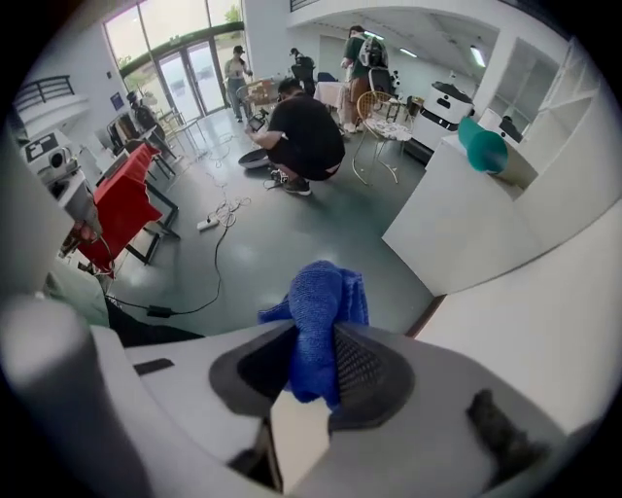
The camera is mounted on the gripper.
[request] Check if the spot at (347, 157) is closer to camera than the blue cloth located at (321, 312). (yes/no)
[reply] no
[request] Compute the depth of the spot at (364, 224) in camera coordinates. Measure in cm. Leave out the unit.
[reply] 112.6
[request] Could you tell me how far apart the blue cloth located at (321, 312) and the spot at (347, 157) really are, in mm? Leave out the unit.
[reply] 1775
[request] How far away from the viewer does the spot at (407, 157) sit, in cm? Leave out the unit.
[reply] 157.0
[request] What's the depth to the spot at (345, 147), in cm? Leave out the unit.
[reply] 154.4
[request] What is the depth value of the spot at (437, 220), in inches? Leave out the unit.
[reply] 23.7
